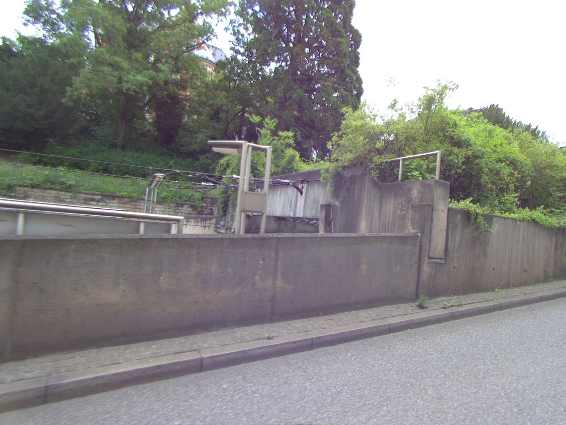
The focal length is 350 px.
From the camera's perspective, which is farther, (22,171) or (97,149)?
(97,149)

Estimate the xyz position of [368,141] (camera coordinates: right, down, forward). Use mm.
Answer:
(1842, -1456, 7374)

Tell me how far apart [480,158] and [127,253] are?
22.7 feet

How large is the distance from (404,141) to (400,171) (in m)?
0.74

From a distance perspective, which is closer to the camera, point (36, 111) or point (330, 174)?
point (330, 174)

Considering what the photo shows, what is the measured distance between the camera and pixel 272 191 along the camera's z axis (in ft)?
36.2

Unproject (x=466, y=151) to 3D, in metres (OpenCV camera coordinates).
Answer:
(3.74, -1.20, 6.88)

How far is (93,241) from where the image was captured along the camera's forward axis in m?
3.42

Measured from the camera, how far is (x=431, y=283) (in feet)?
18.2

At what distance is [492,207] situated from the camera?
7368 mm

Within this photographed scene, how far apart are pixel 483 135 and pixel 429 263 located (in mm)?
3789

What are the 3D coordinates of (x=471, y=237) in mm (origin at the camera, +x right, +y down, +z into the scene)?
(3378, 433, 6017)

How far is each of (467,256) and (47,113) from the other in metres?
27.8

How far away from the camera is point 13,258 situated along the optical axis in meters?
3.17

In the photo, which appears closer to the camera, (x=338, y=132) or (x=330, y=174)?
(x=338, y=132)

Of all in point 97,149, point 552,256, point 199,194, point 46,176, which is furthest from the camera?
point 97,149

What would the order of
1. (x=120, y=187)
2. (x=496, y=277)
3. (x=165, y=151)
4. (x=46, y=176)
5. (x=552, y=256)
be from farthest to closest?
(x=165, y=151) > (x=120, y=187) > (x=46, y=176) > (x=552, y=256) > (x=496, y=277)

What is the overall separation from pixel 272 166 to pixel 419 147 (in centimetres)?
776

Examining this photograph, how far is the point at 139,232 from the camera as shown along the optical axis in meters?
3.81

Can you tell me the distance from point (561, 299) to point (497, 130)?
4692mm

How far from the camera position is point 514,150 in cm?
857

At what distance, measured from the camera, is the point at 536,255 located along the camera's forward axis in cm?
706

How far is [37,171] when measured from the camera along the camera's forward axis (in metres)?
20.2
